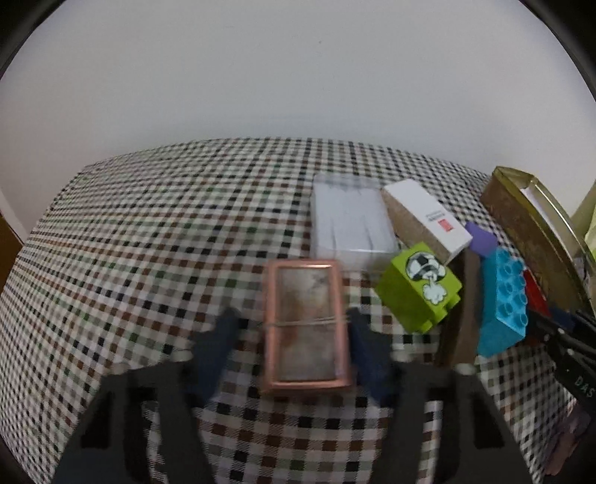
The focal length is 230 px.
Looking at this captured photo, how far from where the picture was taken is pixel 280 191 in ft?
0.644

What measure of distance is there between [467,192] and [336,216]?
21.1 cm

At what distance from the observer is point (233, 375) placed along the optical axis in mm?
103

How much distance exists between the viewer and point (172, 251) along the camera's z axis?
5.99 inches

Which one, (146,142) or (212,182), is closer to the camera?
(212,182)

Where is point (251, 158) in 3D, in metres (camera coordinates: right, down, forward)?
(-0.043, -0.101, 0.234)

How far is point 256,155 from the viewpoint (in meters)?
0.240

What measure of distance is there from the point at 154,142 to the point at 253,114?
0.169m

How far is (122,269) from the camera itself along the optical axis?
0.461 ft

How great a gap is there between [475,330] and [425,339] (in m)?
0.033

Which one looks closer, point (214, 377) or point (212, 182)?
point (214, 377)

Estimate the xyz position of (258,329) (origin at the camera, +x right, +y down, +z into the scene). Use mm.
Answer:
(-18, 44, 120)

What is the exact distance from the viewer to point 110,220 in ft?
0.574

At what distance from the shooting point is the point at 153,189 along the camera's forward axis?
0.203m

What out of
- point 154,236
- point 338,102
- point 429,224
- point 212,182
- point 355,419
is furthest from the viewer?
point 338,102

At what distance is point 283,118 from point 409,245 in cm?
22.6

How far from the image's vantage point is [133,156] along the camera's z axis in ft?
0.874

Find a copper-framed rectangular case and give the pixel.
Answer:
(306, 323)
